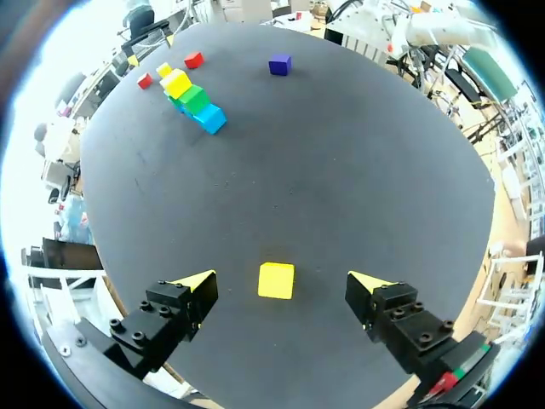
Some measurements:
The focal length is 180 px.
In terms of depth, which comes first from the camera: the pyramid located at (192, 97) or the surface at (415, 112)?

The pyramid located at (192, 97)

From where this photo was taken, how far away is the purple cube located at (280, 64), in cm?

Approximately 22.2cm

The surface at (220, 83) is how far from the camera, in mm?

Approximately 254mm

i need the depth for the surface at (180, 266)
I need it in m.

Approximately 0.195m

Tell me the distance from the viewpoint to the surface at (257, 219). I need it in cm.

Approximately 19.9cm

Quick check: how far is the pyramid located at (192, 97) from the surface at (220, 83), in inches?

Approximately 4.5in

